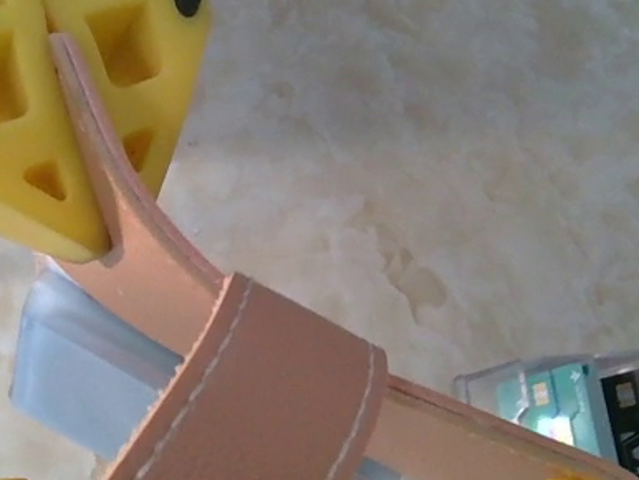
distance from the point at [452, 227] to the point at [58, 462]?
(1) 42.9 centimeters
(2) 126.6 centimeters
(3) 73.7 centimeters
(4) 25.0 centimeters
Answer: (4)
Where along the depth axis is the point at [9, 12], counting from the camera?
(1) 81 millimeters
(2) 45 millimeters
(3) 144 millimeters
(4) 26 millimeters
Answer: (1)
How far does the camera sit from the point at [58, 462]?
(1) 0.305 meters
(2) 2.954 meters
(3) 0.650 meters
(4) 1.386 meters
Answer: (1)
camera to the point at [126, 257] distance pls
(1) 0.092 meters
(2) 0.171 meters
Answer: (1)
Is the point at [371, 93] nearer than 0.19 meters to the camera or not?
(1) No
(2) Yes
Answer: (1)
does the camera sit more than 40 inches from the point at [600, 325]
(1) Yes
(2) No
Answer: (2)
